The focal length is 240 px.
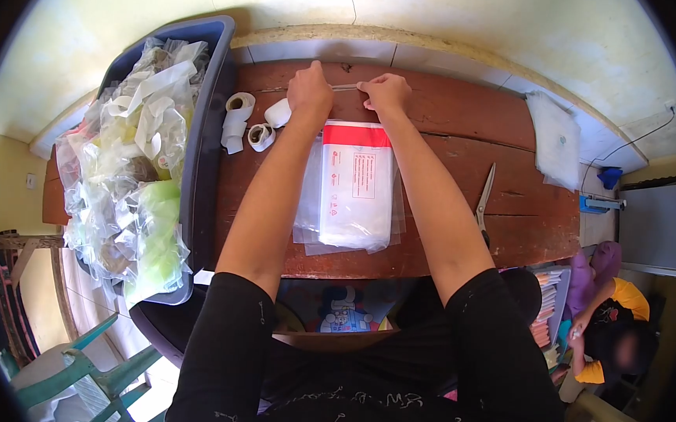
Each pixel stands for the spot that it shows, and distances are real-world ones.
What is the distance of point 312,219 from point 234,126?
0.723 feet

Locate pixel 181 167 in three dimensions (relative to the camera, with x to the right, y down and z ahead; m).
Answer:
(-0.213, -0.061, 0.273)

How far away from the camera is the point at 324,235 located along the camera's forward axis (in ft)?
1.323

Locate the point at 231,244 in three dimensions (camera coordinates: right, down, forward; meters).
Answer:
(-0.116, 0.036, 0.242)

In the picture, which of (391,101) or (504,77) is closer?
(391,101)

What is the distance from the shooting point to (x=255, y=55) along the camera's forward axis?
16.25 inches

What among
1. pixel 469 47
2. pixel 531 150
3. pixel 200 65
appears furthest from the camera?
pixel 531 150

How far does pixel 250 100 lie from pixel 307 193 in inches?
8.16

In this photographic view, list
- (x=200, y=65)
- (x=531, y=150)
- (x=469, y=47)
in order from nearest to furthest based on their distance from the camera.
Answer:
(x=200, y=65)
(x=469, y=47)
(x=531, y=150)

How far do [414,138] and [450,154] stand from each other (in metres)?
0.155

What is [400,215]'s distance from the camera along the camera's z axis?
41.5cm

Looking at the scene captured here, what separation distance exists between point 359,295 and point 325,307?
112 mm

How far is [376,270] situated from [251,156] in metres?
0.309

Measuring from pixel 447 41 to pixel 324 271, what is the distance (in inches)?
21.39

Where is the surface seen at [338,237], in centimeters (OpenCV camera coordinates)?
(0.1, 4.4, 39.9)

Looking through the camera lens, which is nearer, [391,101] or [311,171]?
[391,101]

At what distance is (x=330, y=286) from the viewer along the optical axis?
0.690 m

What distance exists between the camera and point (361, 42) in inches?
15.43

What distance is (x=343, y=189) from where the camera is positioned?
0.402 meters

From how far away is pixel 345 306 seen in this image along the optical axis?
69.8 cm

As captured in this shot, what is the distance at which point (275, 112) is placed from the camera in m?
0.403

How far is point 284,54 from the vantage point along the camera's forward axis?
1.368 ft
